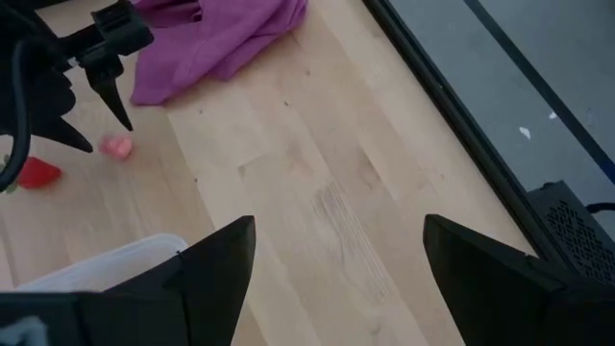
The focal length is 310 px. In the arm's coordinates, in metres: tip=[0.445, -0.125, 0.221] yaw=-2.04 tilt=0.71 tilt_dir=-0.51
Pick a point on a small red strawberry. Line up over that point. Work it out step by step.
Small red strawberry: at (39, 173)
Where the gripper would land: (310, 267)
Offset right in the picture: about -0.280 m
Offset up in the picture: about 0.090 m
Picture right, in the arm's axes = (cos(yaw), sin(yaw)) = (cos(-2.04), sin(-2.04)) = (-0.452, -0.892)
Picture up, in the arm's axes = (-sin(yaw), cos(yaw)) = (0.892, -0.452)
Move = offset right * picture right + offset up * picture up = -0.280 * (-0.452, -0.892) + 0.090 * (0.892, -0.452) = (0.207, 0.209) m
Goal = tip + move = (0.445, -0.125) + (0.207, 0.209) = (0.652, 0.084) m
Distance to move = sqrt(0.207^2 + 0.209^2) = 0.294 m
Lined up to begin with (within 0.02 m)? 0.294 >= 0.02, so no
